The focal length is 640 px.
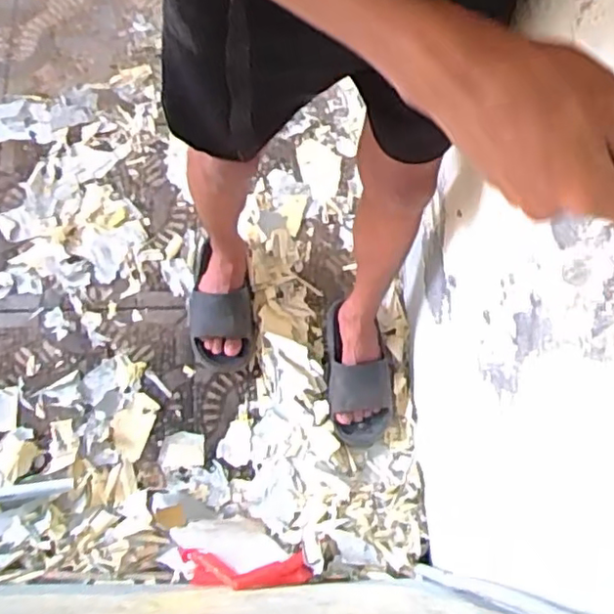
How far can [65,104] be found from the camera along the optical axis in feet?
4.297

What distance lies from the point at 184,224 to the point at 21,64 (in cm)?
49.2

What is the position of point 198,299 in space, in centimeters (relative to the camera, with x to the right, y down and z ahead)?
(-19.6, -1.3, 116.8)

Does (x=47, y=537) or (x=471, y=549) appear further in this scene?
(x=47, y=537)

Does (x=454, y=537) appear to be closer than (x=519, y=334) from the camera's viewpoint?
No

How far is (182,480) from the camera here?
1104mm

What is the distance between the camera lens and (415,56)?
11.65 inches

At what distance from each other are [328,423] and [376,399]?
0.312 feet

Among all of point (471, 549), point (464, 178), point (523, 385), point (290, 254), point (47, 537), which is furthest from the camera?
point (290, 254)

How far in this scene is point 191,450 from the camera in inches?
44.29

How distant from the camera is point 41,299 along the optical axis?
1.190 metres

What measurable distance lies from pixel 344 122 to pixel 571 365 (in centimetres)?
90.6

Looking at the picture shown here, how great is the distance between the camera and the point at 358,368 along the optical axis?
1118 millimetres

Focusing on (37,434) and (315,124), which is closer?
(37,434)

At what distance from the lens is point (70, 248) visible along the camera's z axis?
1215 millimetres

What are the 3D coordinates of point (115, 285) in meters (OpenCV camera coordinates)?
(-0.358, -0.039, 1.209)

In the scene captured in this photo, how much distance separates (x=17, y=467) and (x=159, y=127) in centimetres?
69.1

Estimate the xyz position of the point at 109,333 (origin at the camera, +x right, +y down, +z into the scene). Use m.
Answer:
(-0.362, 0.049, 1.184)

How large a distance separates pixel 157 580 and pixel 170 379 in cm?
33.5

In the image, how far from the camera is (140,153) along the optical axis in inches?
50.69

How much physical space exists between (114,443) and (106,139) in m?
0.599

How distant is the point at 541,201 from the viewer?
313 millimetres

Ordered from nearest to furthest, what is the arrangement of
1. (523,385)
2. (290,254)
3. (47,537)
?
(523,385) → (47,537) → (290,254)
